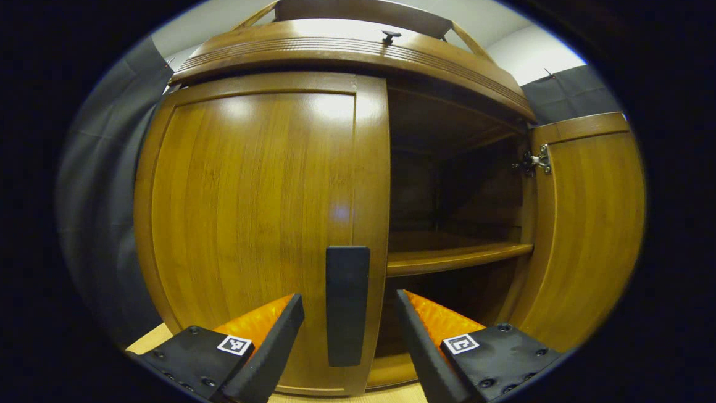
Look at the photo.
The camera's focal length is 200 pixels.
(1) Tell me the distance between the camera and pixel [429, 308].
Solution: Around 10.9 cm.
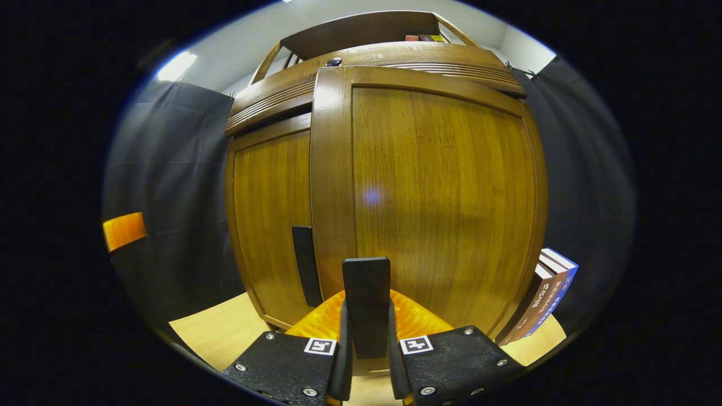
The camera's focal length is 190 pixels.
(2) Tell me the distance between the camera and pixel [259, 301].
Solution: Around 33.7 cm.
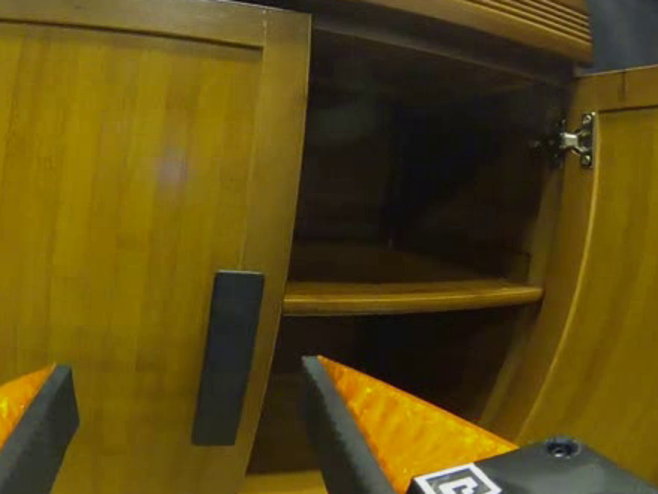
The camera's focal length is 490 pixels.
(3) Tell me the distance between the camera and pixel [329, 472].
Solution: Around 12.3 cm.
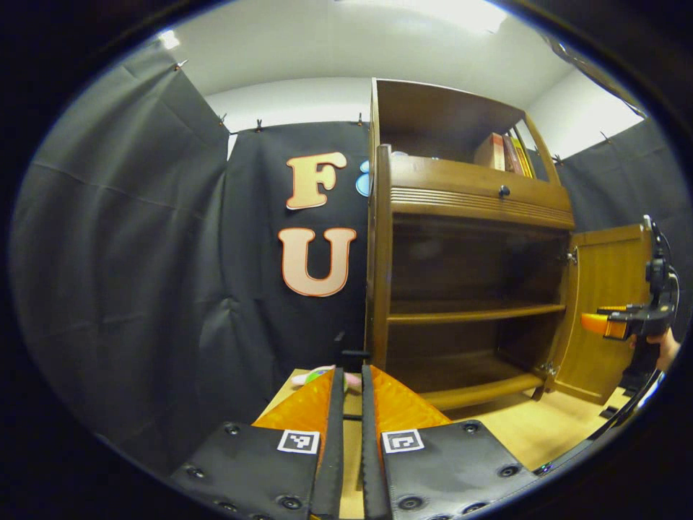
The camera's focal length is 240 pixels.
(4) Tell me the distance between the camera and pixel [229, 120].
Solution: Around 103.7 cm.
